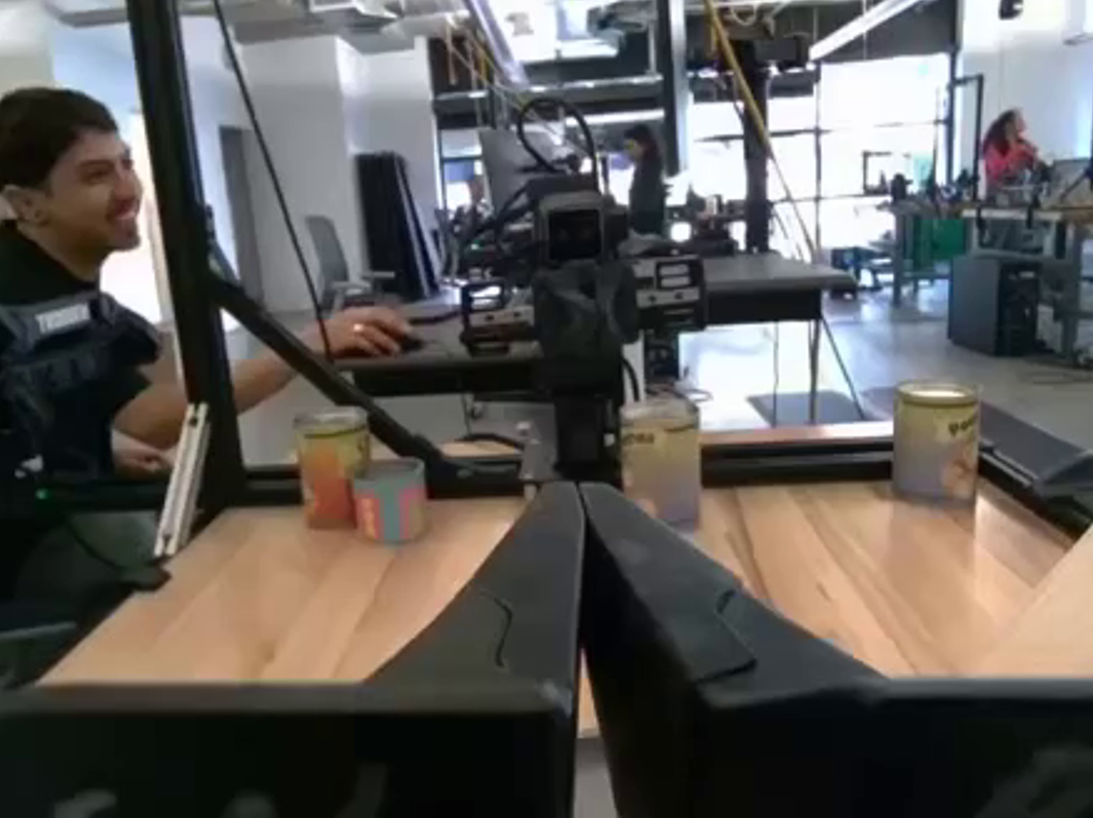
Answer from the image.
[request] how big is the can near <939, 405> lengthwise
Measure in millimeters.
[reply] 99
